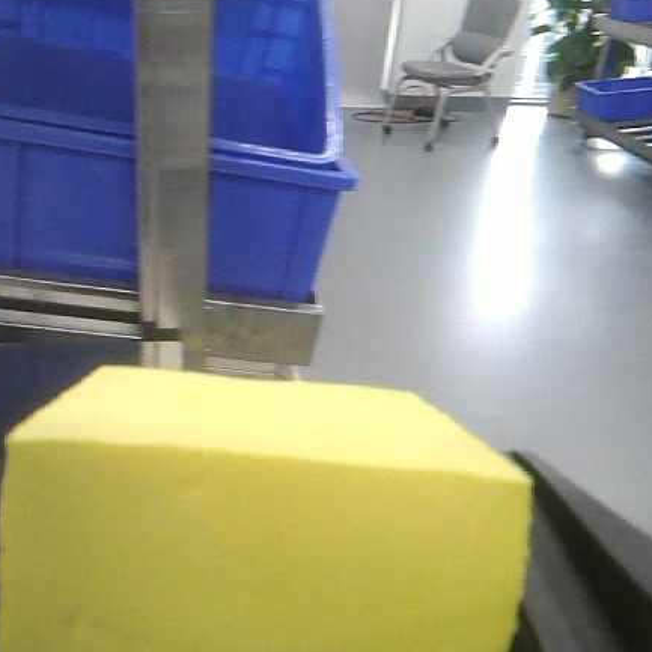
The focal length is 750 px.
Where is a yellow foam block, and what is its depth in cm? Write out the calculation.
Location: (208, 530)
Opposite edges: (0, 527), (527, 527)
Apparent size = 527 − 0 = 527 px
Actual size ≈ 5.6 cm
Distance from the camera = focal length × actual size ÷ apparent size = 750 × 5.6 ÷ 527 = 8.0 cm
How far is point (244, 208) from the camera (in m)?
0.730
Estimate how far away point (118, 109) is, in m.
0.926
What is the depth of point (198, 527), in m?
0.078
